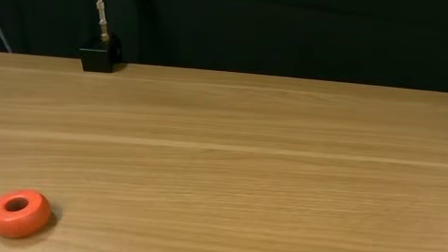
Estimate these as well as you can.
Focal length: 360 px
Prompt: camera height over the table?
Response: 22.6 cm

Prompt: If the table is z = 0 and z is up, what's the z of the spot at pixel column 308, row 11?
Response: 8.7 cm

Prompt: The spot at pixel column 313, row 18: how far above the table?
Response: 7.7 cm

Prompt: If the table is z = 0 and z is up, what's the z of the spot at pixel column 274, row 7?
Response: 8.8 cm

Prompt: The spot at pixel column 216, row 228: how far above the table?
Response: 0.0 cm

